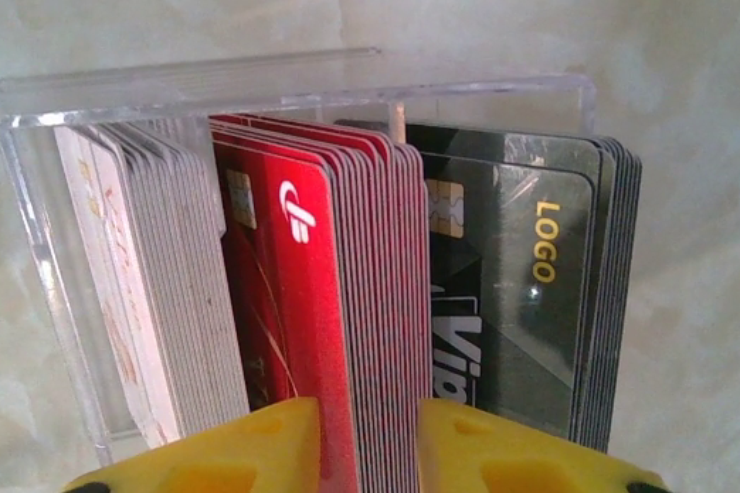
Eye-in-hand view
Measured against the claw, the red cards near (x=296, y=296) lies left.
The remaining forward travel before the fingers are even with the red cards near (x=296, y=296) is 0.016 metres.
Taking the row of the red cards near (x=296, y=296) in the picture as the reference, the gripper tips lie below it.
